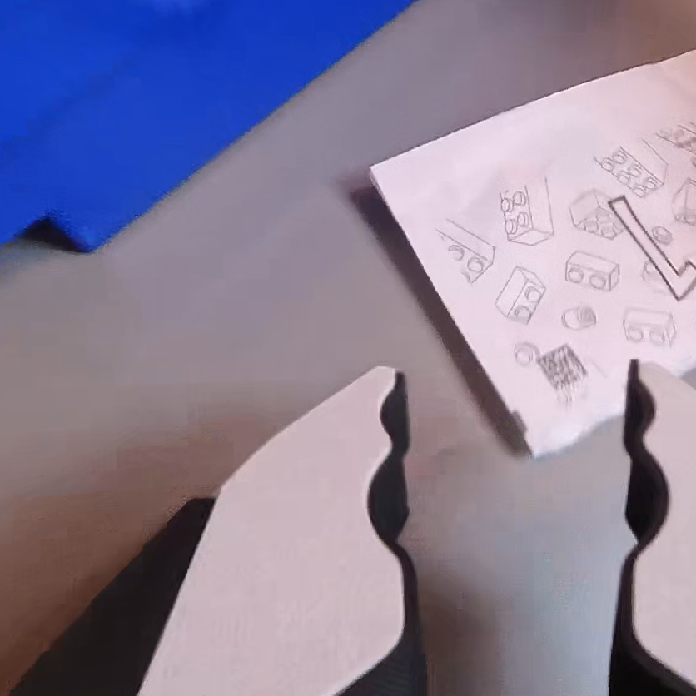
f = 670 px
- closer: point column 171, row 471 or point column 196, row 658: point column 196, row 658
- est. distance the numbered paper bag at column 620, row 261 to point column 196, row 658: 0.170 meters
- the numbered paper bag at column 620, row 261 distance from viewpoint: 0.198 meters
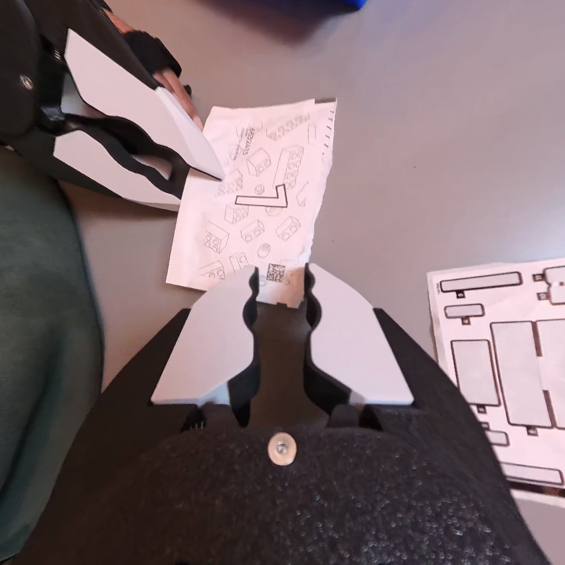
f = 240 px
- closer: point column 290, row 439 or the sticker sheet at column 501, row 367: point column 290, row 439
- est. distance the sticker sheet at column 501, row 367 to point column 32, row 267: 0.314 meters
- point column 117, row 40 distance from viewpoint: 0.116 meters
